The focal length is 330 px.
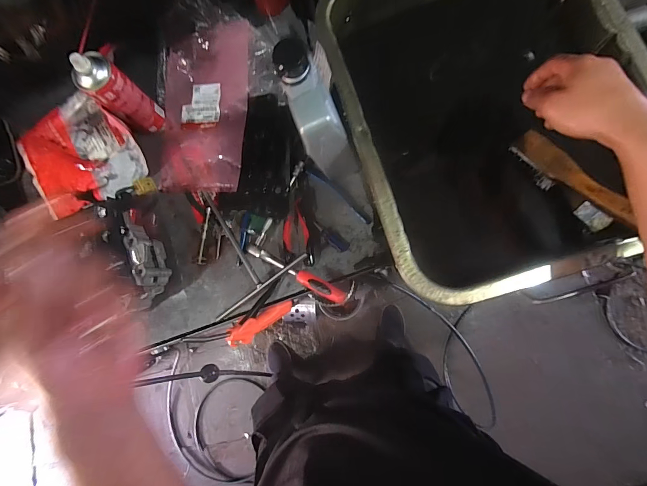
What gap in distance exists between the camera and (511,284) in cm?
38.8

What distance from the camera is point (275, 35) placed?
2.060 ft

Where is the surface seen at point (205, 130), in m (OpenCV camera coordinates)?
(-0.226, -0.216, 0.640)

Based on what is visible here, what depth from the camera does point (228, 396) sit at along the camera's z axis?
1.394 metres

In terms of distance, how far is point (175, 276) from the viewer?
622mm

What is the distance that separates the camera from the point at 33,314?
0.202 meters

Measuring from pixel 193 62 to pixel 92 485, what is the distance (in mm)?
692

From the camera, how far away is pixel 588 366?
4.007 ft

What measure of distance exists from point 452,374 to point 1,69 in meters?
1.471

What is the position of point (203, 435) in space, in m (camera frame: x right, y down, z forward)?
(-0.503, 0.807, 1.401)

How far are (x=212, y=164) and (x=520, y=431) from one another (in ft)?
4.370

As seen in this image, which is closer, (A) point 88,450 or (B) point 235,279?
(A) point 88,450

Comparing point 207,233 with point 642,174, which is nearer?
point 642,174

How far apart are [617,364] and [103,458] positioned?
1524 mm

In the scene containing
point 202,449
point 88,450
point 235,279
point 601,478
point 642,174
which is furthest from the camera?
point 202,449

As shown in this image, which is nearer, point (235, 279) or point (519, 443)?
point (235, 279)

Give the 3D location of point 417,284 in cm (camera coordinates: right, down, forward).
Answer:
(11.3, 5.0, 40.2)

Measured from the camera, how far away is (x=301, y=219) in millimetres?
583

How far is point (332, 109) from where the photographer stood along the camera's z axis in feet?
1.405

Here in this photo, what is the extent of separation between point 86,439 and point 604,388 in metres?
1.564

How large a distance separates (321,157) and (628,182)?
0.338 meters

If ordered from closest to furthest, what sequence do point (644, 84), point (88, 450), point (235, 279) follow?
1. point (88, 450)
2. point (644, 84)
3. point (235, 279)

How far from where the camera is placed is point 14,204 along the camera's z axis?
2.595ft
